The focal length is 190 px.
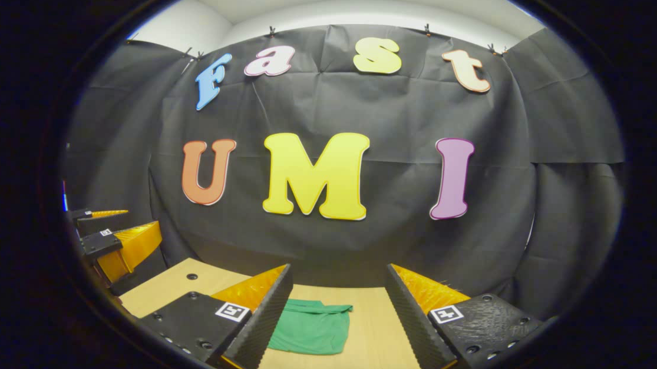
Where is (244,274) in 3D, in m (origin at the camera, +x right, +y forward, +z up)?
(-0.371, 0.668, -0.436)

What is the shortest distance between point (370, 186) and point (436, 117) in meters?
0.371

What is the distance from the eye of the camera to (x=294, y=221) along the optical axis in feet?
1.975

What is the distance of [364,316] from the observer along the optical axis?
458 mm

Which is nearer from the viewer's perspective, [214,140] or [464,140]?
[464,140]

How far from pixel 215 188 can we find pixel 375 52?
88.5 cm

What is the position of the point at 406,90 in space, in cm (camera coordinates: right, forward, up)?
(27.7, 56.5, 39.0)

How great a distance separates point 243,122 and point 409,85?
0.646m

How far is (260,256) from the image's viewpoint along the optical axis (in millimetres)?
629

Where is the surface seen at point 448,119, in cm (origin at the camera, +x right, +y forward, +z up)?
(42.2, 53.3, 26.4)

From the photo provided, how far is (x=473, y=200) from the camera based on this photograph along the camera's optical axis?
505 mm

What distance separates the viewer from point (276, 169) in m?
0.602

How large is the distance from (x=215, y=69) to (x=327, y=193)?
2.962ft

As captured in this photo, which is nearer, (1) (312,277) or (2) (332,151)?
(2) (332,151)

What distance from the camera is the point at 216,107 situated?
63.5 centimetres

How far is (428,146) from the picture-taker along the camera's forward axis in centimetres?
53.9

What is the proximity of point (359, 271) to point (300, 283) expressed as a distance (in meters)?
0.247

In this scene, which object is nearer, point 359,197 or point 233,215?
point 359,197

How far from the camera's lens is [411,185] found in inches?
21.23

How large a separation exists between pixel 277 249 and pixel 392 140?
57.1 centimetres

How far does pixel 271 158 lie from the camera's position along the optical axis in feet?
1.990
